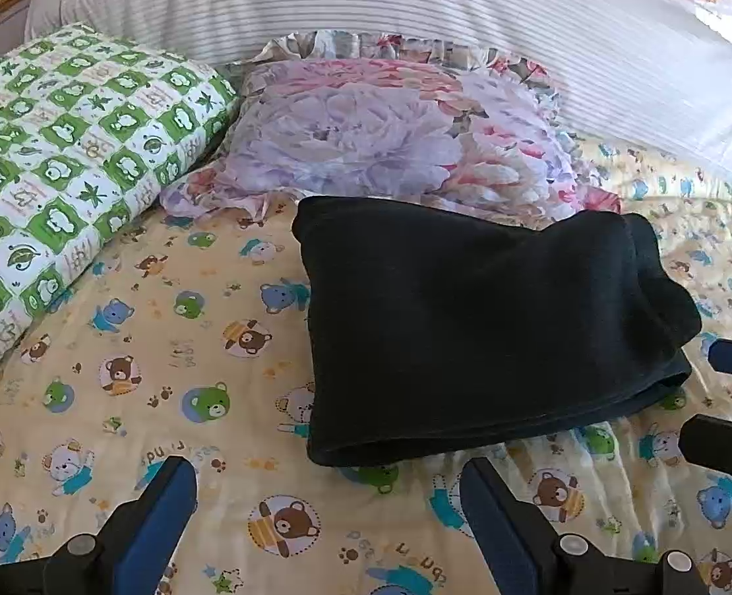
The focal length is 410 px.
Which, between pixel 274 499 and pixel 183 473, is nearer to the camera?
pixel 183 473

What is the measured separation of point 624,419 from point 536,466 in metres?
0.08

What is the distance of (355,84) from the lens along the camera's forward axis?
38.9 cm

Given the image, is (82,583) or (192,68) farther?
(192,68)

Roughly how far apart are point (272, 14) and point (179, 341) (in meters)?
0.44

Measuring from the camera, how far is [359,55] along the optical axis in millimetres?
460

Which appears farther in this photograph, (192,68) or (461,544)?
(192,68)

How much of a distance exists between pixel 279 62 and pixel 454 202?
288 millimetres

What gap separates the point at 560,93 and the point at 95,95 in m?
0.57

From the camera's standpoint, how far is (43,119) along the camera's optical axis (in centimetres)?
27.4

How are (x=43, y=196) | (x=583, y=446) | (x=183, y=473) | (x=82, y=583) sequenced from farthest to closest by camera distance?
(x=43, y=196) → (x=583, y=446) → (x=183, y=473) → (x=82, y=583)

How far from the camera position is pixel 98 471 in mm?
158

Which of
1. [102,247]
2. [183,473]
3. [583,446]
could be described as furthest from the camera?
[102,247]

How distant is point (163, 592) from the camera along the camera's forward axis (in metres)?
0.12

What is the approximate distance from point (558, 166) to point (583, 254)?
22.8 centimetres

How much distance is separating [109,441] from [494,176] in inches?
14.44

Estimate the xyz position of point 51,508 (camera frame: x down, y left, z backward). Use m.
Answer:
(0.099, 0.154, -0.136)

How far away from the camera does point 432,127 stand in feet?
1.19

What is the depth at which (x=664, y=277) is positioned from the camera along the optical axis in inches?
8.22

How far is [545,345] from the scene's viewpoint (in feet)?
0.56

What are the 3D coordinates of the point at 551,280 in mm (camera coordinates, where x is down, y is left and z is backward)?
(-11, -92, -189)

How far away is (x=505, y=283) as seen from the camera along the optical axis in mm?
189

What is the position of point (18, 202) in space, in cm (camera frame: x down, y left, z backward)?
(-8.8, 26.7, -22.8)
